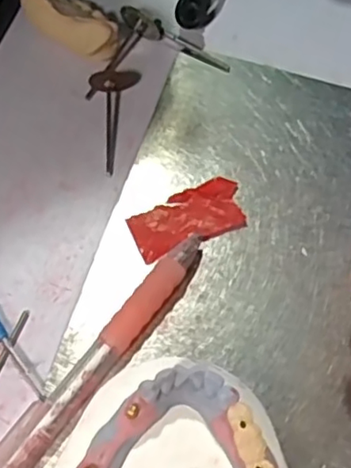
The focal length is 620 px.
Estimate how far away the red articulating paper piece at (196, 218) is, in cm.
25.6
